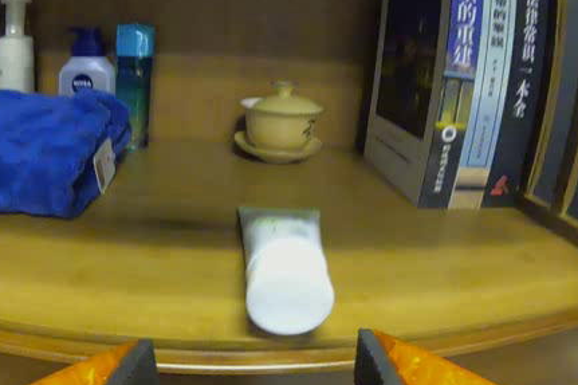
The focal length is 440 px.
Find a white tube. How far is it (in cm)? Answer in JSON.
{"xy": [290, 291], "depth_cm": 18.3}
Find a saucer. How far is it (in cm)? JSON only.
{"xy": [266, 154], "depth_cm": 45.5}
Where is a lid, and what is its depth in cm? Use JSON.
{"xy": [283, 103], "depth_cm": 44.4}
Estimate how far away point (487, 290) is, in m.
0.234
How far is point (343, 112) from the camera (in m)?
0.552
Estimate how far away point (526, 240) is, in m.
0.300
